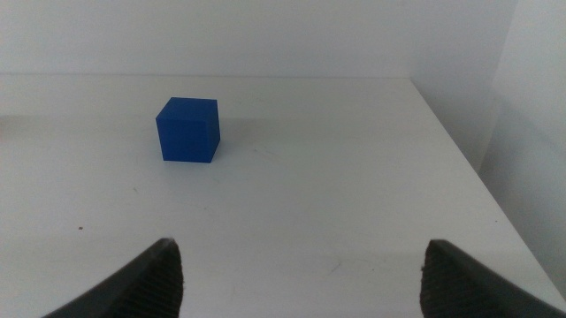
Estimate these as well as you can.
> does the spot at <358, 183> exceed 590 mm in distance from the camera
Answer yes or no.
No.
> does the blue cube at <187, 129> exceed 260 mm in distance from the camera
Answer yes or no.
Yes.
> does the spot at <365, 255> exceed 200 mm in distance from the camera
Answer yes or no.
Yes.
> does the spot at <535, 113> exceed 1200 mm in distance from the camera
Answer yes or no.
No.
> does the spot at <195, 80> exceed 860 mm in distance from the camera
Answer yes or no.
No.
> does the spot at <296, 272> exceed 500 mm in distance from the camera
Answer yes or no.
No.
